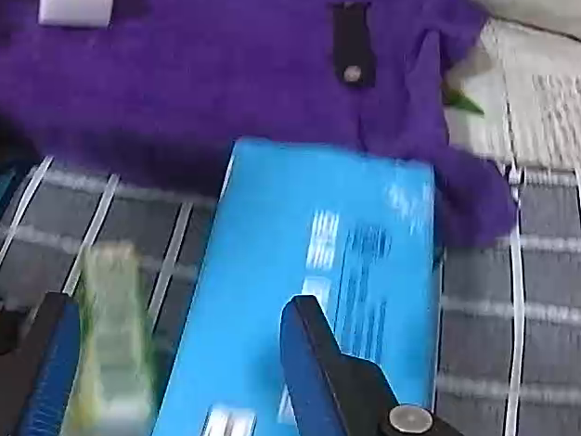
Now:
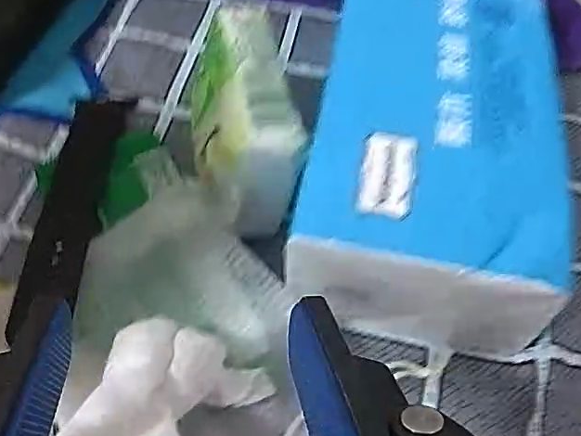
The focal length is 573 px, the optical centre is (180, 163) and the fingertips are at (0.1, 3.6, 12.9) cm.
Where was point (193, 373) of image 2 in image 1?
out of view
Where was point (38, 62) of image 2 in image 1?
out of view
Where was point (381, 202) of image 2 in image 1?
out of view
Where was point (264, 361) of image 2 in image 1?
out of view
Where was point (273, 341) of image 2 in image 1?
out of view
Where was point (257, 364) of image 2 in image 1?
out of view
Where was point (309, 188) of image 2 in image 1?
out of view
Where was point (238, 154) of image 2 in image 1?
[92, 420]
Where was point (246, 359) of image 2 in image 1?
out of view
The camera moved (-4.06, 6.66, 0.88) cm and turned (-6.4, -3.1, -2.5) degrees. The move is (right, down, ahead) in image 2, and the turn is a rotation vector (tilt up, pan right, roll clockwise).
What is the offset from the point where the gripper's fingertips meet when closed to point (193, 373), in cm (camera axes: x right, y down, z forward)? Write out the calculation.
Match in image 1: out of view, so can't triangulate
Depth ≈ 15.1 cm
Right of the camera ≈ 0.4 cm
Down from the camera ≈ 5.8 cm
Offset = (right, down, depth) − fingertips = (0.4, 5.8, 15.1) − (0.1, 3.6, 12.9) = (0.3, 2.2, 2.2) cm
Would closing now pinch that exact spot? no
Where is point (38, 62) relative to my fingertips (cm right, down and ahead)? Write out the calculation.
Match in image 1: out of view, so can't triangulate
Depth ≈ 28.6 cm
Right of the camera ≈ -7.3 cm
Down from the camera ≈ -5.2 cm
Offset = (right, down, depth) − fingertips = (-7.3, -5.2, 28.6) − (0.1, 3.6, 12.9) = (-7.4, -8.8, 15.7) cm
Would closing now pinch that exact spot? no
